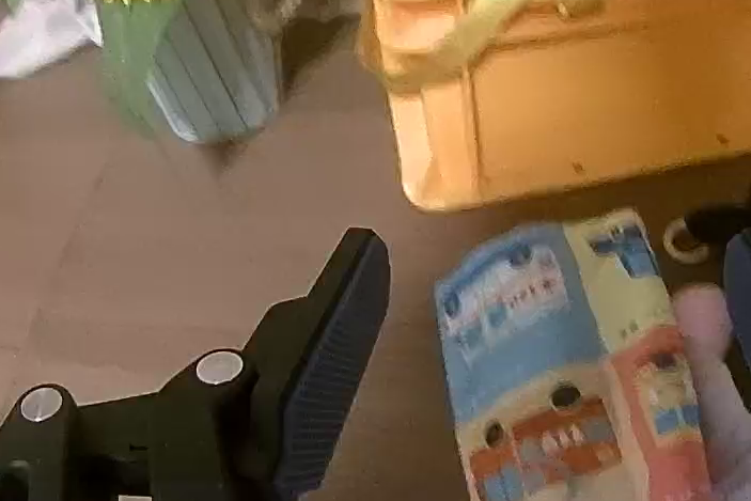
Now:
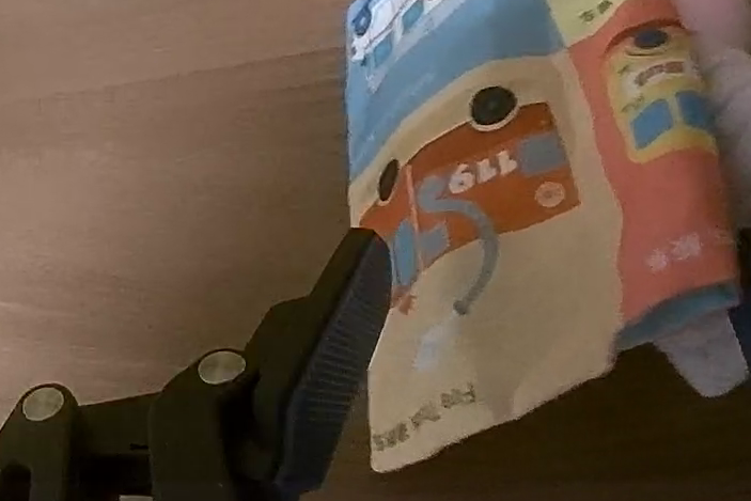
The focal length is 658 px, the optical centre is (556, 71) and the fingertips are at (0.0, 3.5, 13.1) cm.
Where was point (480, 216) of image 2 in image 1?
[562, 466]
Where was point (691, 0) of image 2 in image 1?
[690, 312]
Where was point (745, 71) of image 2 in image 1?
[721, 381]
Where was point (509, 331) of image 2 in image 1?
out of view
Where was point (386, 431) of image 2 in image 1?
out of view
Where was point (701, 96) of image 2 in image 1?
[694, 405]
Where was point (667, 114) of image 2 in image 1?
[675, 418]
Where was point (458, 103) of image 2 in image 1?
[542, 391]
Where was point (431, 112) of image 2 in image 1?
[522, 394]
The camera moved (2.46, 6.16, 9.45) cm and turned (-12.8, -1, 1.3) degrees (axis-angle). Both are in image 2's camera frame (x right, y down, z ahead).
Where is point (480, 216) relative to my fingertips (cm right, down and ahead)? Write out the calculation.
Match in image 1: (562, 466)
Lens distortion: noticeable, but triangulation still works here
With the camera's turn undone = (562, 466) rotated by (12.8, 1, -1.3) degrees = (579, 287)
Disparity in x = 579 - 480 = 99 px
Pixels from centre = 579 - 556 = 23 px
Depth = (focal length * move right - pixels from centre * move ahead) / disparity = (658 * 2.46 - 23 * 9.45) / 99 = (1618.68 - 217.35) / 99 = 1401.33 / 99 = 14.2 cm
Right of the camera = (x - centre x) * depth / focal length = (480 - 556) * 14.2 / 658 = -1.6 cm
Down from the camera = (y - centre y) * depth / focal length = (216 - 71) * 14.2 / 658 = 3.1 cm
From the fingertips = (right, down, depth) - fingertips = (-1.6, 3.1, 14.2) - (0.0, 3.5, 13.1) = (-1.6, -0.4, 1.1) cm
Between the fingers? maybe
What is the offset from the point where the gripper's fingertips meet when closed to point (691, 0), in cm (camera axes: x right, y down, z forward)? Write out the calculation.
Match in image 1: (690, 312)
Lens distortion: too large to triangulate
Depth: about 18.6 cm
Right of the camera = (x - centre x) * depth / focal length = (691 - 556) * 18.6 / 658 = 3.8 cm
Down from the camera = (y - centre y) * depth / focal length = (0 - 71) * 18.6 / 658 = -2.0 cm
From the fingertips = (right, down, depth) - fingertips = (3.8, -2.0, 18.6) - (0.0, 3.5, 13.1) = (3.8, -5.5, 5.5) cm
Between the fingers? no
